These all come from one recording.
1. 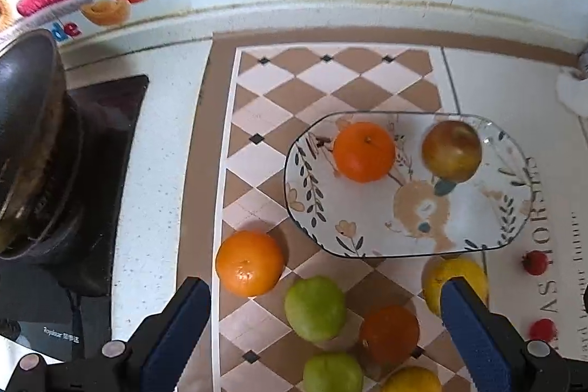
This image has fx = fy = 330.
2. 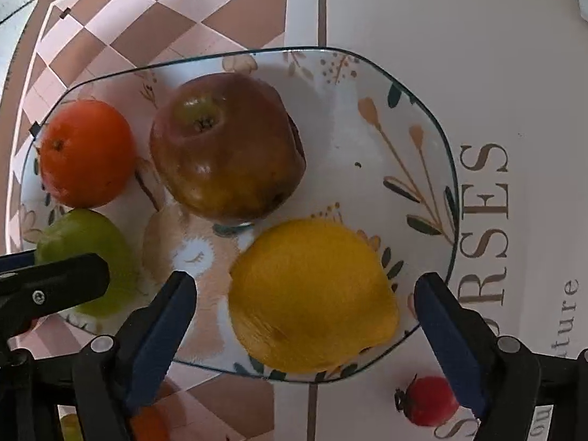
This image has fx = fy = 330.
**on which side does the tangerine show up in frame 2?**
Left

